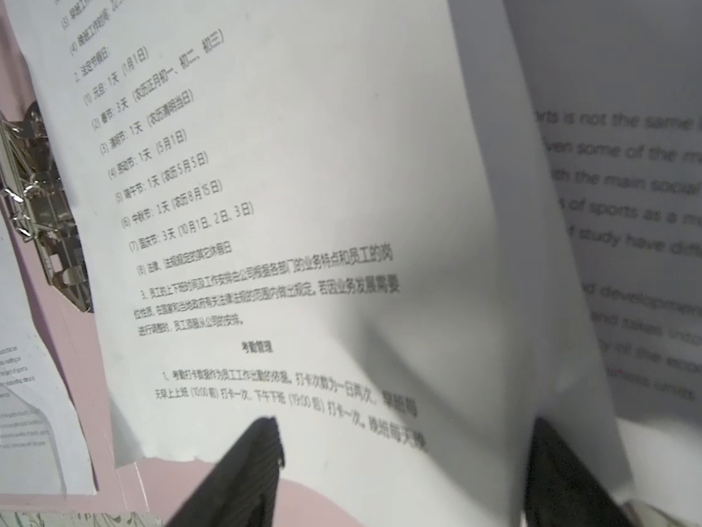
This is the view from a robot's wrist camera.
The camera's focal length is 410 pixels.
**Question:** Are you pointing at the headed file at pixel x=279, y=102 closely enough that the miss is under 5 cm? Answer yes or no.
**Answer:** No

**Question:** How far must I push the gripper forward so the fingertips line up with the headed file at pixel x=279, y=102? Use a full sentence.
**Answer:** Measured along the approach axis, the fingertips are short of the headed file at pixel x=279, y=102 by 4.0 cm.

